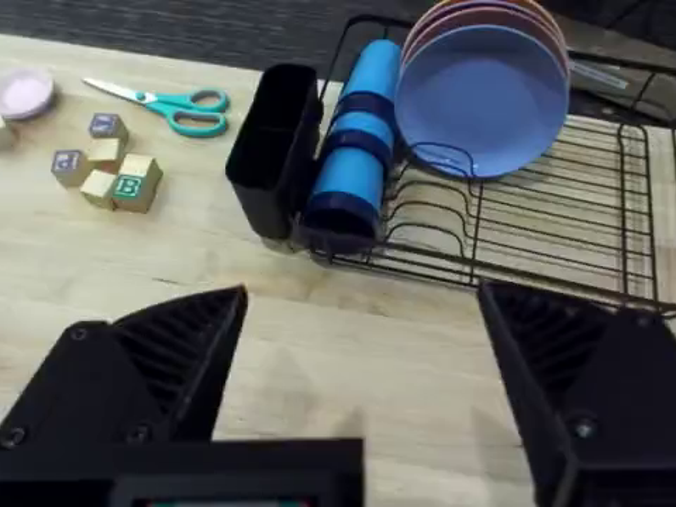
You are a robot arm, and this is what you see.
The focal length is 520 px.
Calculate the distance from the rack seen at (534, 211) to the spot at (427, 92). 18.7 centimetres
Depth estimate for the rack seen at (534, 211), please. 59.0 centimetres
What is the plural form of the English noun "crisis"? Crises
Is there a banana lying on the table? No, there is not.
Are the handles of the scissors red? No, they are teal.
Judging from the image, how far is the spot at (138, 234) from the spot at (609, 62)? 57.1 centimetres
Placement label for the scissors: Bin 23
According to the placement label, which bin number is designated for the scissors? The scissors are designated for bin 23.
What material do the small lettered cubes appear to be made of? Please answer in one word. Wood
